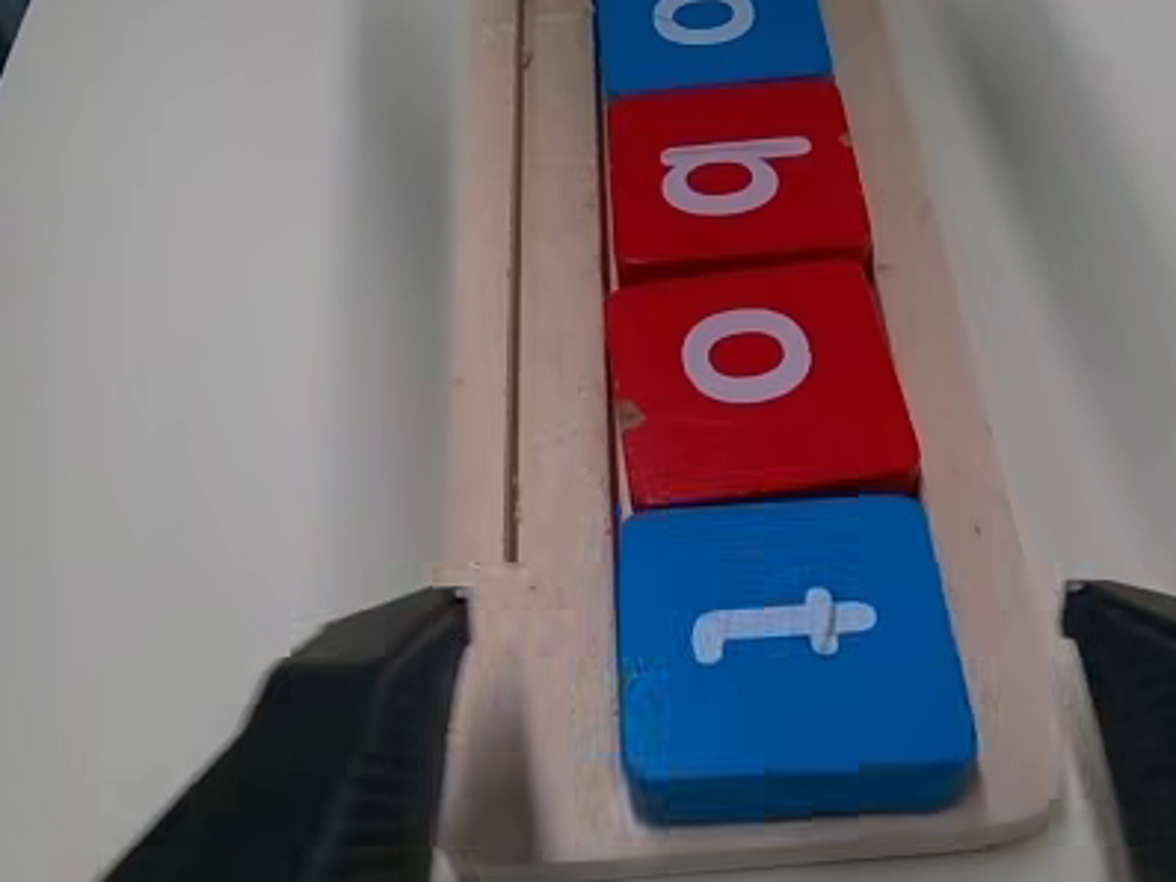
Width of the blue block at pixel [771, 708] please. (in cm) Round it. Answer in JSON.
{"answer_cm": 3}
